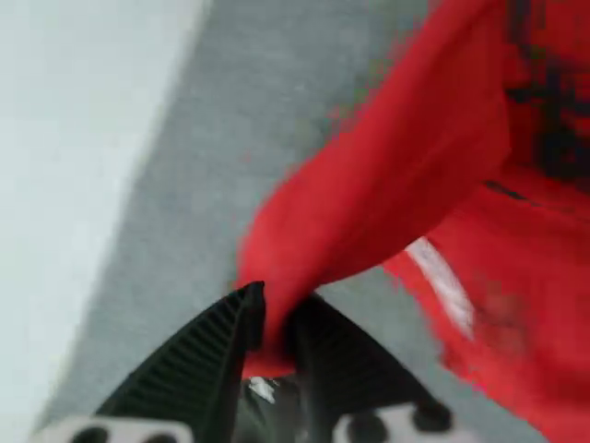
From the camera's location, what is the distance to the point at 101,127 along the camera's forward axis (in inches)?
13.07

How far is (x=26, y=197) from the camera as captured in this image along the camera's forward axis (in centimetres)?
32.4

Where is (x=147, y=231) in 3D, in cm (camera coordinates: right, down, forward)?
(-12.3, 0.7, 35.2)

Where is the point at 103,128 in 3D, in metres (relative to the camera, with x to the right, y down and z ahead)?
(-0.151, -0.075, 0.333)

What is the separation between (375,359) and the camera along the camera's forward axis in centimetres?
9.7

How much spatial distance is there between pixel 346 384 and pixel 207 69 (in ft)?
0.890

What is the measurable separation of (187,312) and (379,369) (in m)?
0.261

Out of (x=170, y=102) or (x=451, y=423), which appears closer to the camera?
(x=451, y=423)

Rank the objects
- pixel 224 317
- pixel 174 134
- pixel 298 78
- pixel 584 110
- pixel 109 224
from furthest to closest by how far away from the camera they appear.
pixel 109 224 → pixel 174 134 → pixel 298 78 → pixel 584 110 → pixel 224 317

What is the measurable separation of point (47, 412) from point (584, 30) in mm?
571

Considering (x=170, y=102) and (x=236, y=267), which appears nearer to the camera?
(x=236, y=267)

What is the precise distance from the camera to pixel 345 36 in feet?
0.795

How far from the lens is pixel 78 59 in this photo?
294 mm

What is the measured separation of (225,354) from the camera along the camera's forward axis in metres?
0.098

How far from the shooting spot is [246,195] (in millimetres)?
289

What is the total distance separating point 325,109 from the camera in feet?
0.825

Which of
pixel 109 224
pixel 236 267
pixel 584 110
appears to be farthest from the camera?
pixel 109 224

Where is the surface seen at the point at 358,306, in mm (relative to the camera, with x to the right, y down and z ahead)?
(39, 50, 246)

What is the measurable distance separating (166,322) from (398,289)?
20.4cm

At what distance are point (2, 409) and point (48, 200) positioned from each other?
25.5cm

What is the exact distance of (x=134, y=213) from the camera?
360 millimetres

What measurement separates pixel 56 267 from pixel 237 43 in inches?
10.11

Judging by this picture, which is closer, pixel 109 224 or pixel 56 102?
pixel 56 102
